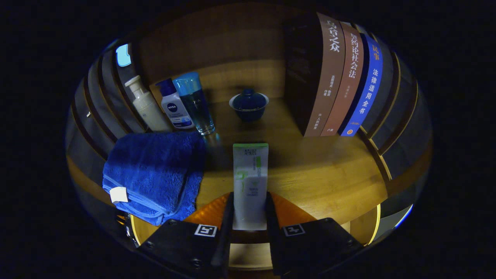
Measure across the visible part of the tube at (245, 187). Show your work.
Physical size ~ 3.3 cm
Endpoints: (233, 187), (267, 187)
Apparent size = 267 - 233 = 34 px
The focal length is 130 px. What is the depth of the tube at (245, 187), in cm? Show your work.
Depth = focal length * physical size / apparent size = 130 * 3.3 / 34 = 12.6 cm
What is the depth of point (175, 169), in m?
0.127
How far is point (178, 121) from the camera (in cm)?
23.4
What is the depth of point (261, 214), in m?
0.109
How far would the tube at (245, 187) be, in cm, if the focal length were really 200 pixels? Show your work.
Depth = focal length * physical size / apparent size = 200 * 3.3 / 34 = 19.4 cm
